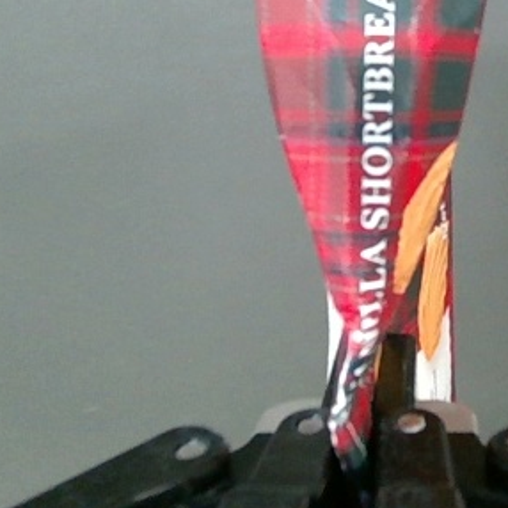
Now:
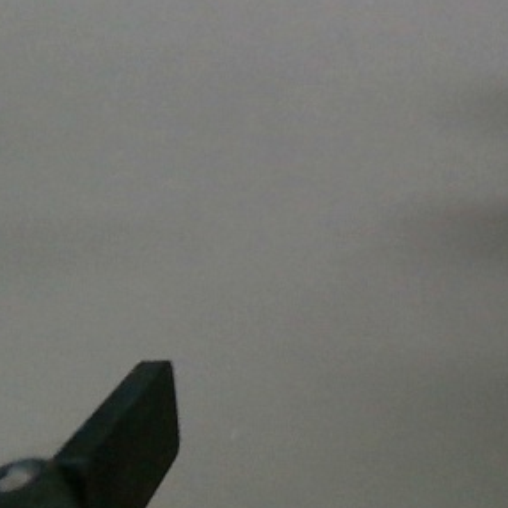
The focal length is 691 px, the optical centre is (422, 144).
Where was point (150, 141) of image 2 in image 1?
[74, 173]
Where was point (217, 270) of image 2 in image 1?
[145, 276]
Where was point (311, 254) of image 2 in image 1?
[221, 250]
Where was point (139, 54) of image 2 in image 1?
[57, 102]
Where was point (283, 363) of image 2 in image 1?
[212, 349]
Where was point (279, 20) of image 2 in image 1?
[166, 59]
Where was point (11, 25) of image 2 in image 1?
out of view
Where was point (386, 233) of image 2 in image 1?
[279, 222]
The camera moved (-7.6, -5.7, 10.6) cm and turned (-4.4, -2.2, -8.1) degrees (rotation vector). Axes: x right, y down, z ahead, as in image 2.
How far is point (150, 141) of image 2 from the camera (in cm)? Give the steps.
Same point in image 1: (74, 173)
Lens distortion: small
Corrected for the turn = (74, 173) rotated by (4.4, 2.2, 8.1) degrees = (109, 73)
Shift in y = 73 - 141 = -68 px
Pixels from centre = 73 - 144 = -71 px
Depth = (focal length * move down - pixels from centre * move ahead) / shift = (691 * (-5.7) - (-71) * 10.6) / (-68) = (-3938.7 - (-752.6)) / (-68) = -3186.1 / (-68) = 46.9 cm
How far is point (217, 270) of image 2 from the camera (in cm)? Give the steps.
Same point in image 1: (145, 276)
Lens distortion: small
Corrected for the turn = (145, 276) rotated by (4.4, 2.2, 8.1) degrees = (166, 183)
Shift in y = 183 - 270 = -87 px
Pixels from centre = 183 - 144 = 39 px
Depth = (focal length * move down - pixels from centre * move ahead) / shift = (691 * (-5.7) - 39 * 10.6) / (-87) = (-3938.7 - 413.4) / (-87) = -4352.1 / (-87) = 50.0 cm
